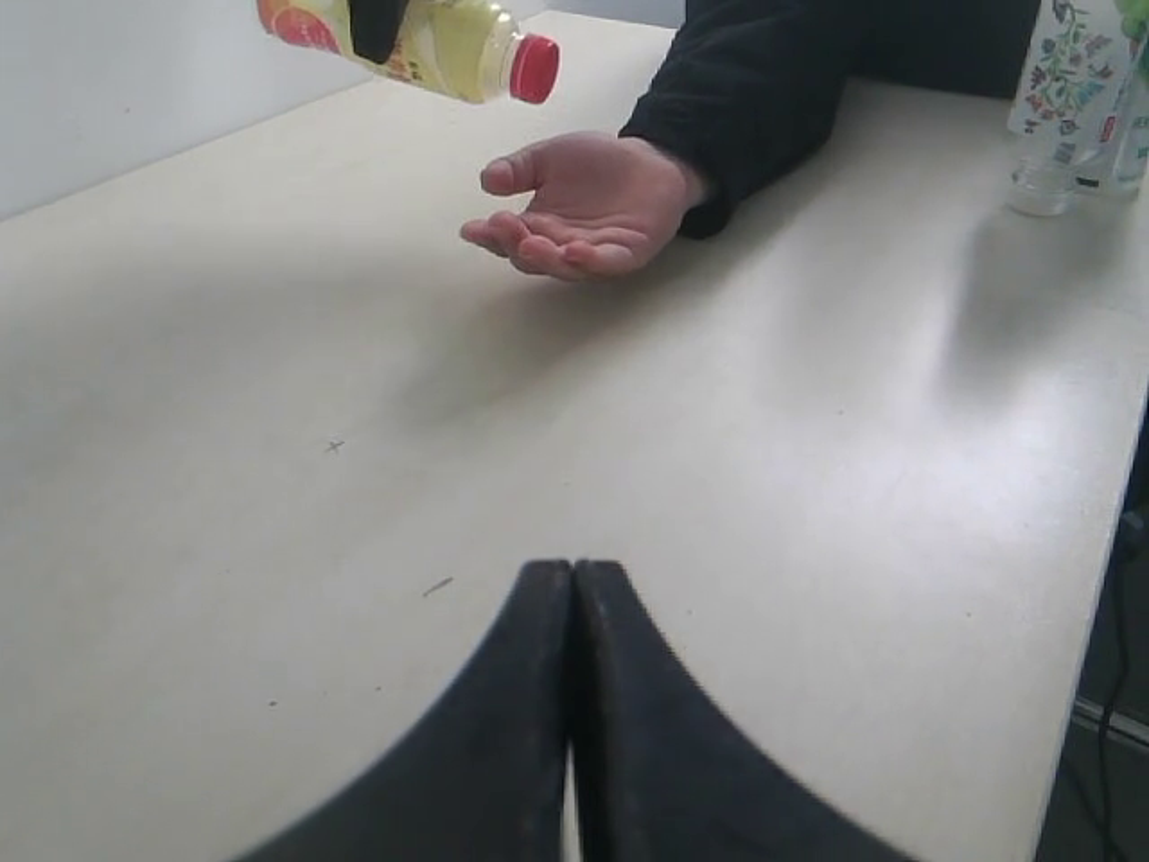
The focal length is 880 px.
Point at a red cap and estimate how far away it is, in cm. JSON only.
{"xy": [535, 58], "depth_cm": 47.3}
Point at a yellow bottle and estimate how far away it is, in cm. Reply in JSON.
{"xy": [460, 49], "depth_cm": 46.1}
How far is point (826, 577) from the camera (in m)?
0.345
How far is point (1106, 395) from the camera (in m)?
0.428
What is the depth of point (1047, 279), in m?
0.517
